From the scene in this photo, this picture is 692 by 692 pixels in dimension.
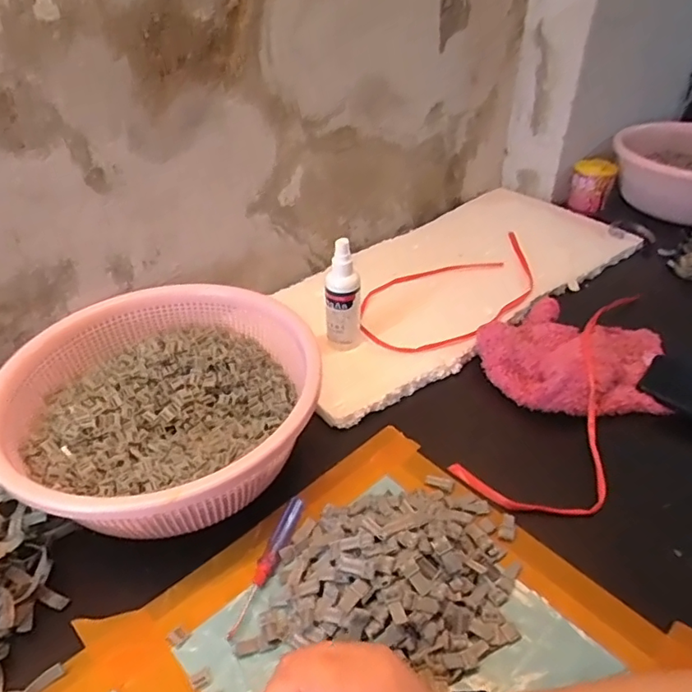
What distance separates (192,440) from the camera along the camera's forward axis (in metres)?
0.513

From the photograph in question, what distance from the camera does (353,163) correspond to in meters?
0.707

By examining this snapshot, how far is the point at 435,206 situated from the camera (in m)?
0.836

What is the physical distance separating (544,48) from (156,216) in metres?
0.557

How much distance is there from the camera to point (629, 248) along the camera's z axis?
716 mm

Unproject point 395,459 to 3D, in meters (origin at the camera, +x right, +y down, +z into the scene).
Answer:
(0.047, 0.108, 0.530)

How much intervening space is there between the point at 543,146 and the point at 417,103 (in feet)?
0.674

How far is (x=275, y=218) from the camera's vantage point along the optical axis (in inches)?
26.63

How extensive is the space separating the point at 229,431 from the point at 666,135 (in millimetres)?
700

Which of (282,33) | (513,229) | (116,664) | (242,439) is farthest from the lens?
(513,229)

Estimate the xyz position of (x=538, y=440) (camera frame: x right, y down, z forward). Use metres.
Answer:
(0.203, 0.099, 0.589)

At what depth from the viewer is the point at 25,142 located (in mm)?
465

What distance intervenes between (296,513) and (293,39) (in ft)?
1.546

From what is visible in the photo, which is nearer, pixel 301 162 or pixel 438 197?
pixel 301 162

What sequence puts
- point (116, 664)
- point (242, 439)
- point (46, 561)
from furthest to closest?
point (242, 439), point (46, 561), point (116, 664)

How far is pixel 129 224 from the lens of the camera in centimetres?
56.0

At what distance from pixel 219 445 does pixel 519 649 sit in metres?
0.285

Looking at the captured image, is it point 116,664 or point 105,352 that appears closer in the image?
point 116,664

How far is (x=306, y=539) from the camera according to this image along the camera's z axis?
0.462 m

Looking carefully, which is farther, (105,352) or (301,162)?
(301,162)

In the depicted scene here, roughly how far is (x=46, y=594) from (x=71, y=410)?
15.0 centimetres

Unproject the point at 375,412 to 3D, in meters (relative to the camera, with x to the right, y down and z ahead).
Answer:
(0.031, 0.070, 0.585)

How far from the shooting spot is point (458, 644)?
389mm
